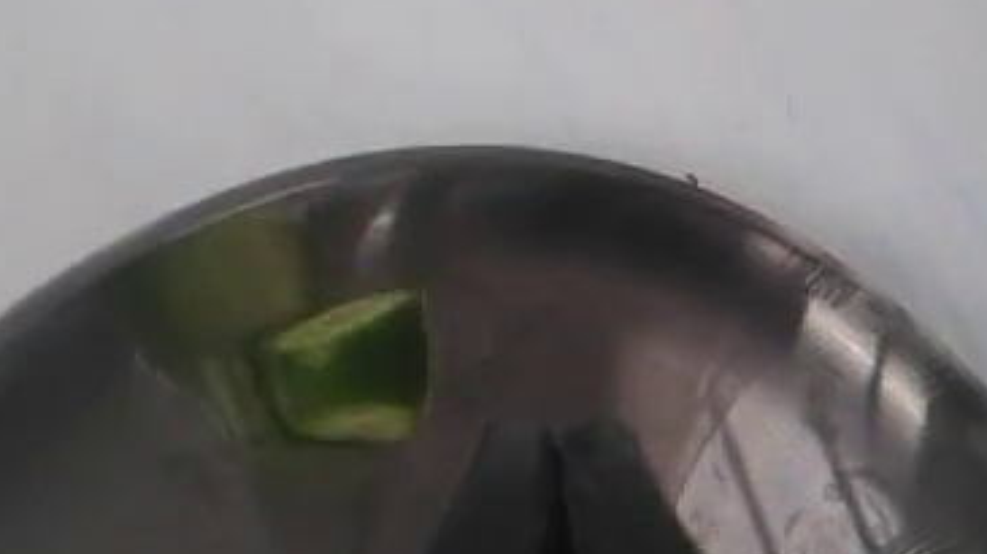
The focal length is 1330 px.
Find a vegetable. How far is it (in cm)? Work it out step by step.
Pixel: (350, 366)
Opposite edges: (268, 397), (426, 357)
Size in pixels = sqrt((426 - 268)**2 + (397 - 357)**2) = 163 px
Actual size ~ 2.9 cm
Depth = focal length * actual size / size in pixels = 1330 * 2.9 / 163 = 23.7 cm
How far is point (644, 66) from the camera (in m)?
0.29
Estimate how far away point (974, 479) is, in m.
0.28
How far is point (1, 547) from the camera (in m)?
0.19
